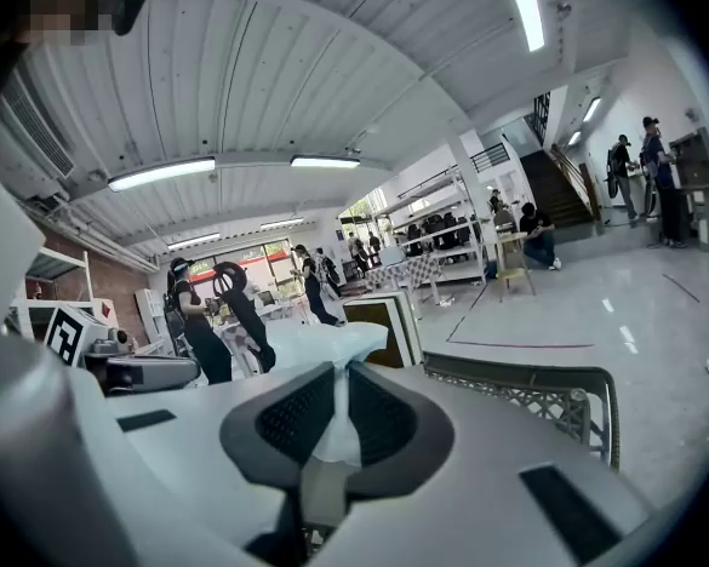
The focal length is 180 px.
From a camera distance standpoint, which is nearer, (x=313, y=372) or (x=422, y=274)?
(x=313, y=372)

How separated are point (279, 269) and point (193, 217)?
8.056 feet

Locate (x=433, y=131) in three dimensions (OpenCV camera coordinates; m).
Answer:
(1.497, -2.781, 2.620)

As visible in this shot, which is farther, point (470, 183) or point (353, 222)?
point (353, 222)

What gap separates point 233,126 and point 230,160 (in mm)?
473

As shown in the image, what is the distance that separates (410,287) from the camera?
221.4 centimetres

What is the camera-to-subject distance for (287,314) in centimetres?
165.6

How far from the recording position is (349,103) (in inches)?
65.60

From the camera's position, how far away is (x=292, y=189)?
3.48 m

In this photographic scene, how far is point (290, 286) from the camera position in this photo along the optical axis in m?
4.82

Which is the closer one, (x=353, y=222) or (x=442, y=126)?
(x=442, y=126)

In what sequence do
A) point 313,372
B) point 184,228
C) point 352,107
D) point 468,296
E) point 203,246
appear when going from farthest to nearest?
point 203,246 > point 184,228 > point 468,296 > point 352,107 > point 313,372

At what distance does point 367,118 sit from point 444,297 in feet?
9.63

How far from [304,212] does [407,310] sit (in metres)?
4.61

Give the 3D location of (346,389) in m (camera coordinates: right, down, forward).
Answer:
(-0.005, 0.065, 0.104)

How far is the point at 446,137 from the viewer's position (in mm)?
2582

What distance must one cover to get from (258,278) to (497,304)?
509.7 cm

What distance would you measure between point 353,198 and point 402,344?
483.4 centimetres

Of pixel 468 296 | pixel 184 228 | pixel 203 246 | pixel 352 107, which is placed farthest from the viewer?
pixel 203 246

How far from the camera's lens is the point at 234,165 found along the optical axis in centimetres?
181.4

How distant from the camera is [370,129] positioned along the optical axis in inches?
77.06

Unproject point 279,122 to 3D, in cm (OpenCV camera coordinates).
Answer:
(-88.9, -193.2, 163.7)

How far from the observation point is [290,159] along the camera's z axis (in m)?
2.23
